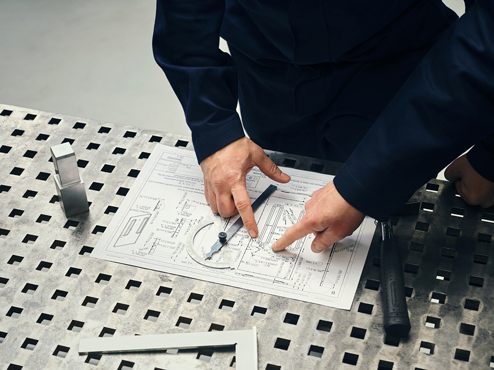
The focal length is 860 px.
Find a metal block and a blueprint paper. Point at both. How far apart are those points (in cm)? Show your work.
Metal block: pixel (65, 164), depth ≈ 136.6 cm
Blueprint paper: pixel (248, 258), depth ≈ 137.5 cm
Difference across the image ≈ 32.8 cm
Depth difference = 137.5 - 136.6 = 0.9 cm
Straight-line distance = sqrt(difference across the image^2 + depth difference^2) = sqrt(32.8^2 + 0.9^2) = 32.8 cm
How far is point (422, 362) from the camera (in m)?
1.236
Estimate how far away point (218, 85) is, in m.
1.548
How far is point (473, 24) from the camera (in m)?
1.270
